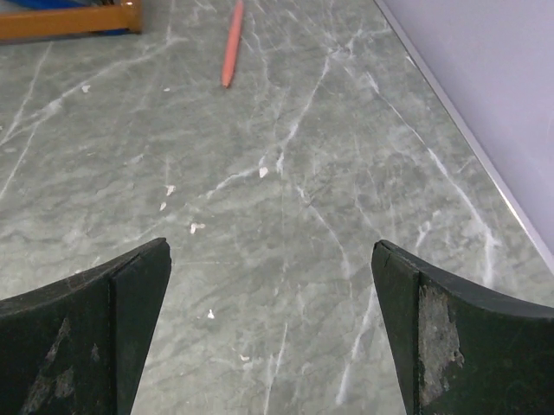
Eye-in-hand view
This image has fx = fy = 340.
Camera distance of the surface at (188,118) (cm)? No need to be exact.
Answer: The surface at (188,118) sits about 31 cm away.
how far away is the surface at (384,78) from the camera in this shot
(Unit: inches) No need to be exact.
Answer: 14 in.
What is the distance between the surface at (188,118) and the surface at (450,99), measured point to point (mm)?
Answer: Looks like 301 mm.
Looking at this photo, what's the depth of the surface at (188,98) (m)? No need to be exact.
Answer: Close to 0.33 m.
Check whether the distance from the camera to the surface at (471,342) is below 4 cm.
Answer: No.
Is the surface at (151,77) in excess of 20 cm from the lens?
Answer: Yes.
